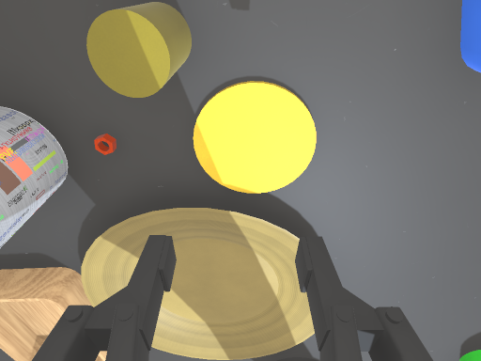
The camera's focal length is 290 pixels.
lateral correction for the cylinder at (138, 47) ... Left.
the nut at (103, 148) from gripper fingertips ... 5.8 inches.
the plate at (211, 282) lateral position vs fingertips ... 1.1 inches left.
